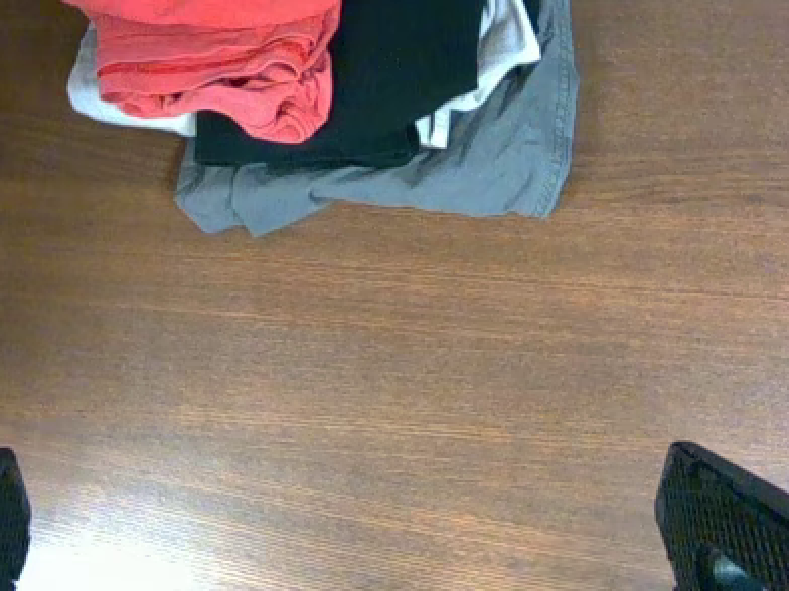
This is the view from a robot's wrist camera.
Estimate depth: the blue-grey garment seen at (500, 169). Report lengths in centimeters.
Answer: 43.4 cm
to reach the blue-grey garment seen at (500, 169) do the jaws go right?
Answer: yes
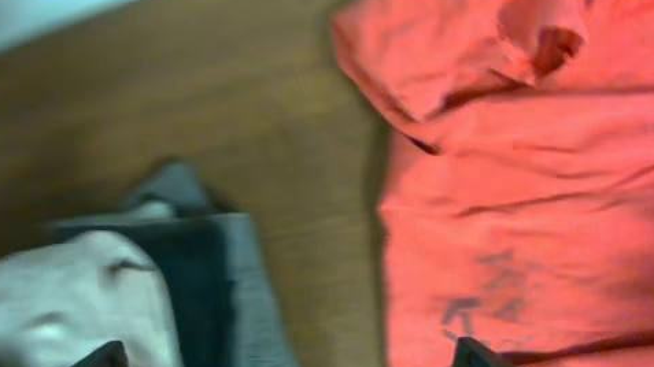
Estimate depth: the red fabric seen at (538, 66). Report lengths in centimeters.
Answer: 31.7 cm
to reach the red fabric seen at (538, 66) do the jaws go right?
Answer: yes
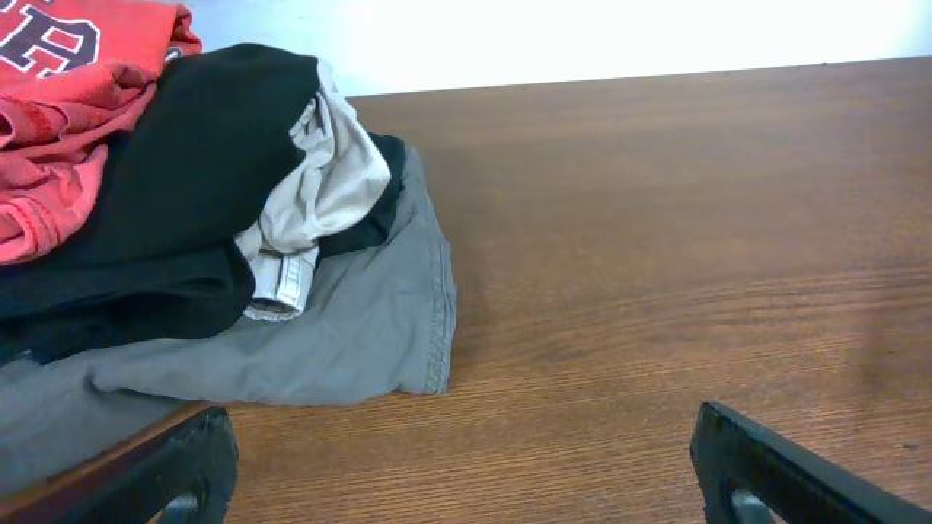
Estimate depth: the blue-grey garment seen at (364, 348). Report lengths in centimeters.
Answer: 24.5 cm
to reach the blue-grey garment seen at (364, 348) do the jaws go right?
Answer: no
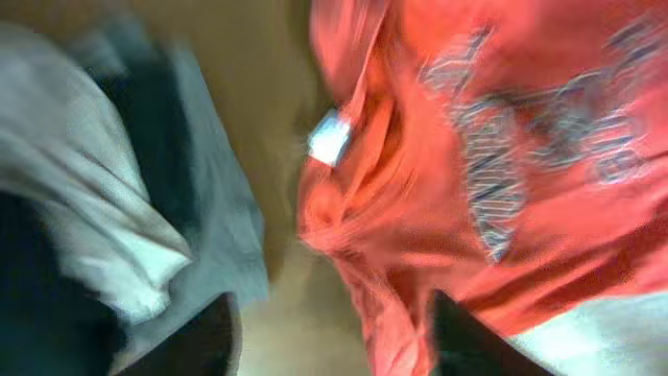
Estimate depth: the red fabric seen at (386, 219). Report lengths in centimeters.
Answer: 30.7 cm
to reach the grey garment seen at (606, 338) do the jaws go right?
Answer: yes
